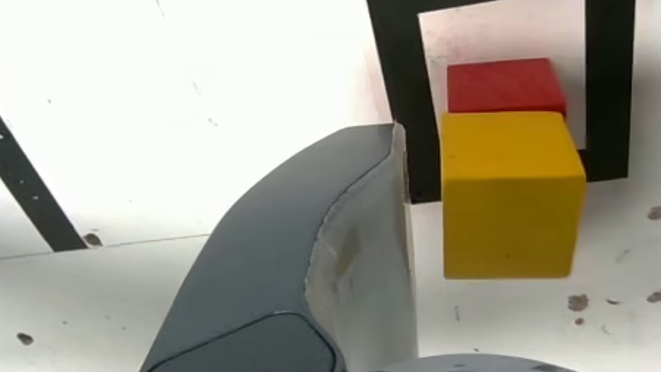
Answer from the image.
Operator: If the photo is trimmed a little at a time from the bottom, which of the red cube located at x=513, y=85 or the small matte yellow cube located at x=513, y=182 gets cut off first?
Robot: the small matte yellow cube
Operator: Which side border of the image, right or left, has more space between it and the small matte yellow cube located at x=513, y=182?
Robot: left
